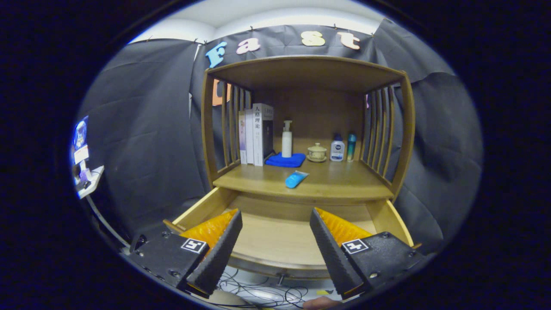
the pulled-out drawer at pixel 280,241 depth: 292 mm
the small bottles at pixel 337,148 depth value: 568 mm
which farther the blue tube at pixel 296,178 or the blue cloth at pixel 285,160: the blue cloth
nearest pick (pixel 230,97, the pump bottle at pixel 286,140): pixel 230,97
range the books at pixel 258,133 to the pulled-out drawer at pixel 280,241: 414 mm
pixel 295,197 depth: 320 mm
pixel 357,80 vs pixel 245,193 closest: pixel 357,80
